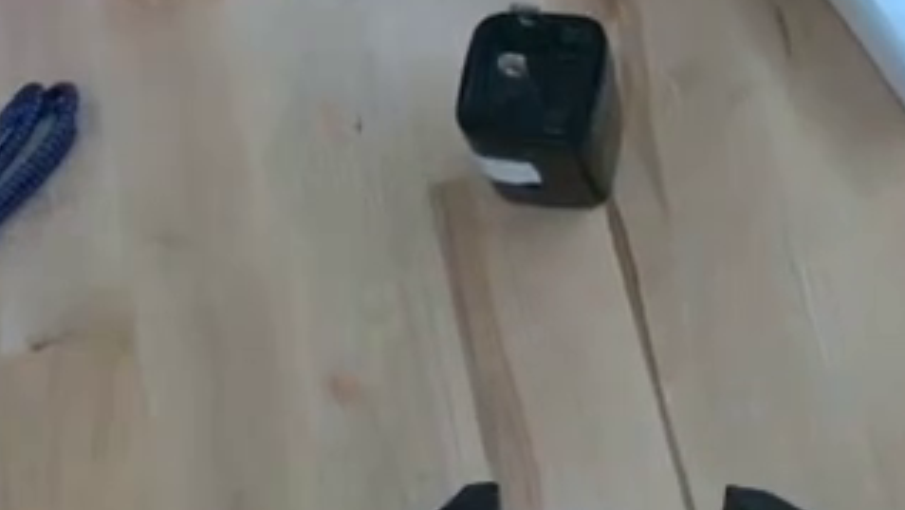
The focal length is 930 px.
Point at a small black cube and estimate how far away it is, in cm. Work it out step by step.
Position in the image: (539, 86)
Opposite edges: (537, 12), (537, 203)
Apparent size = 203 - 12 = 191 px
True size ~ 4.4 cm
Distance = focal length * true size / apparent size = 930 * 4.4 / 191 = 21.4 cm
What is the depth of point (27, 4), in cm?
28.7
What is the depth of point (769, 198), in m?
0.23
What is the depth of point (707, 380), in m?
0.22
